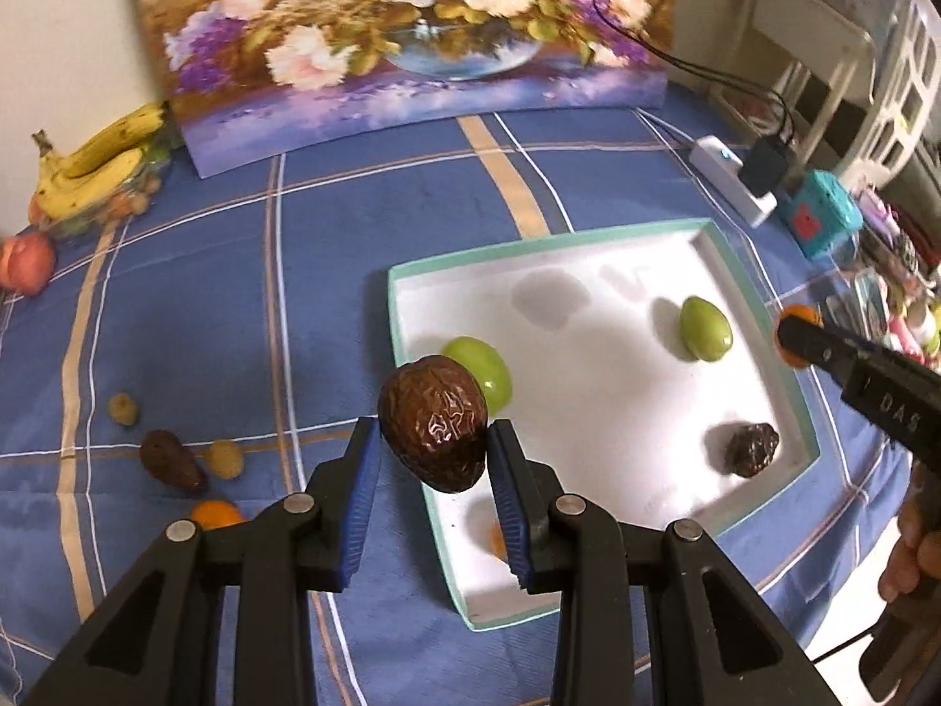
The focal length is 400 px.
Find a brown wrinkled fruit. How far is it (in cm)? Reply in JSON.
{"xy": [431, 410], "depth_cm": 11.5}
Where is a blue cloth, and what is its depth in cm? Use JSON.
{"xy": [233, 307], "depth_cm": 29.1}
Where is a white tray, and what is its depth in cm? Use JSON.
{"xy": [633, 424], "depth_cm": 23.8}
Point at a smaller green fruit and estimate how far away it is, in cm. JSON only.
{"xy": [705, 325], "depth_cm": 23.4}
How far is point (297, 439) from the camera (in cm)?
24.4
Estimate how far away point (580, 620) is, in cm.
4.7
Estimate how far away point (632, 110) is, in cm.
41.7
